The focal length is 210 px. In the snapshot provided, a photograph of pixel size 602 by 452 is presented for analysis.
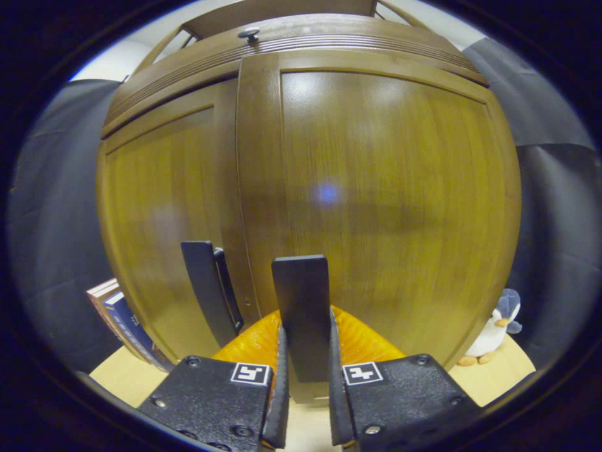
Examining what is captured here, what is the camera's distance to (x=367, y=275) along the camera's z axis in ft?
0.516

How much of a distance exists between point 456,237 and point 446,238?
0.011 metres

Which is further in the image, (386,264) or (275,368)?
(386,264)

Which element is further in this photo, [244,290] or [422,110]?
[244,290]

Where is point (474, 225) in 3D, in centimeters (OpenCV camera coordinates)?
(15.8, -0.2, 13.5)

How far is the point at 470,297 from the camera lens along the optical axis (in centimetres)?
15.6

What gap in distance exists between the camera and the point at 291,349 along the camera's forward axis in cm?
11.4

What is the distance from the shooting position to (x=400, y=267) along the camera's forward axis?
0.501ft

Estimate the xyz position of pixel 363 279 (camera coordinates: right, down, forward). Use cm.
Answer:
(5.2, 5.1, 15.8)

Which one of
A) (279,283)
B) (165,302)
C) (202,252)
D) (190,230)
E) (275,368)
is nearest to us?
(275,368)

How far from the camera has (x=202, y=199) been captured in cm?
16.0

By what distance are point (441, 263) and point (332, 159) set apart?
0.139 m

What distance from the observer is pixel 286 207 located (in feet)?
0.490

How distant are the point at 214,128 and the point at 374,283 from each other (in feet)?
0.662

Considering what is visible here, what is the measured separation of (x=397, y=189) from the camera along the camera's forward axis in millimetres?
138

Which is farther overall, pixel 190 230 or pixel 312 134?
pixel 190 230

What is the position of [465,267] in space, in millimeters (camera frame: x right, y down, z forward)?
(160, 45, 146)

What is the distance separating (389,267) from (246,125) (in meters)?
0.173

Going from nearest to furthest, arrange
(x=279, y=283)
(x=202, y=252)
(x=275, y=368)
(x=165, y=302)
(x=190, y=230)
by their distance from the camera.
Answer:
(x=275, y=368), (x=279, y=283), (x=202, y=252), (x=190, y=230), (x=165, y=302)

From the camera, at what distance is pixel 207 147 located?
0.148 metres

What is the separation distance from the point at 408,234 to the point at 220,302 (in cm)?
16.5

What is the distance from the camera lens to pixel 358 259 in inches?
6.09

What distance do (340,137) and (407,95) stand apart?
0.079 metres
